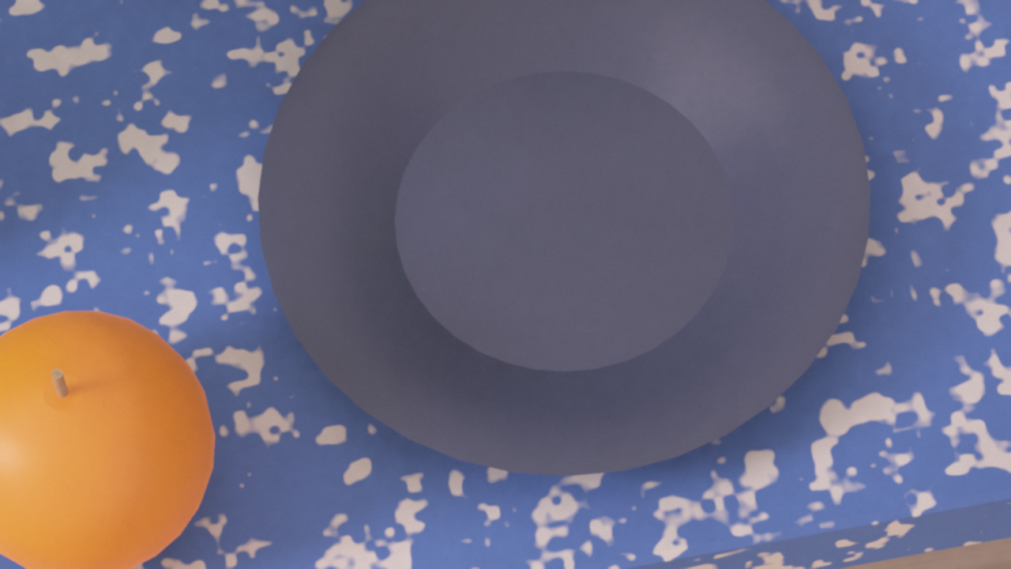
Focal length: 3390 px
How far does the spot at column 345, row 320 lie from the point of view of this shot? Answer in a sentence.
Seen from the camera, the spot at column 345, row 320 lies at a depth of 82.5 cm.
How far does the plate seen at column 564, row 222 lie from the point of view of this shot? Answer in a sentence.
Seen from the camera, the plate seen at column 564, row 222 lies at a depth of 84.6 cm.
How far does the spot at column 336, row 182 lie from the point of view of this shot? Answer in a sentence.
Seen from the camera, the spot at column 336, row 182 lies at a depth of 84.4 cm.
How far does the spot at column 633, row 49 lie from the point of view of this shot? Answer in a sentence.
Seen from the camera, the spot at column 633, row 49 lies at a depth of 86.3 cm.
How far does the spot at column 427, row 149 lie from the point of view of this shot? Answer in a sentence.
Seen from the camera, the spot at column 427, row 149 lies at a depth of 85.6 cm.
